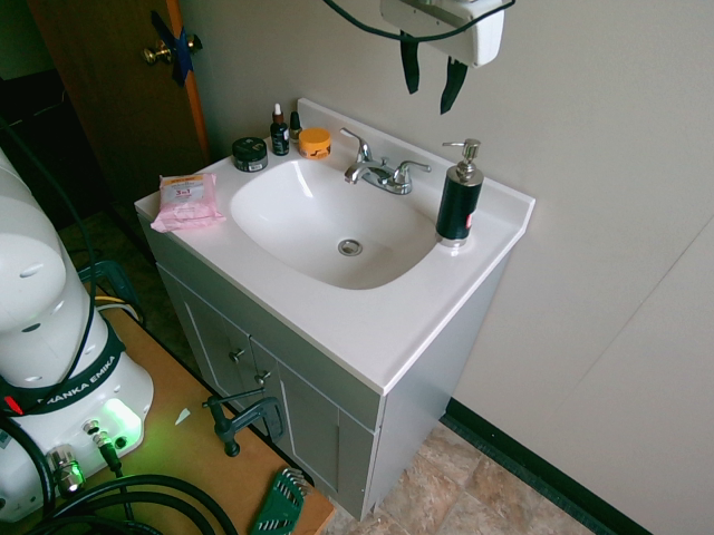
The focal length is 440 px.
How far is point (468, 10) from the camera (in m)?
0.51
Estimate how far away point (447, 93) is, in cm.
62.2
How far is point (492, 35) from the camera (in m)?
0.52
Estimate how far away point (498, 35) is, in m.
0.53
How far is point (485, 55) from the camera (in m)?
0.54
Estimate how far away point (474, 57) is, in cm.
54.0
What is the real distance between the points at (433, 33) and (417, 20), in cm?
3.2
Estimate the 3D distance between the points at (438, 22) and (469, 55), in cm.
6.1
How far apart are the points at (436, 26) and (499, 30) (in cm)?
8.3
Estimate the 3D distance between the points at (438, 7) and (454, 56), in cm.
6.1
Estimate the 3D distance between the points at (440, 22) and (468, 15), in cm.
5.1
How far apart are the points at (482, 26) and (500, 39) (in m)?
0.04
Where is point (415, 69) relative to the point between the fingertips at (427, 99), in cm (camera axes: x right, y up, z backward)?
-2.0, 4.6, 0.3
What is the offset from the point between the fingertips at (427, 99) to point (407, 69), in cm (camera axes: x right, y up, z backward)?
-3.3, 4.1, 1.3
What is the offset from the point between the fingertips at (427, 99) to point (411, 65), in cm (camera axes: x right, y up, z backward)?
-2.8, 4.7, 1.5
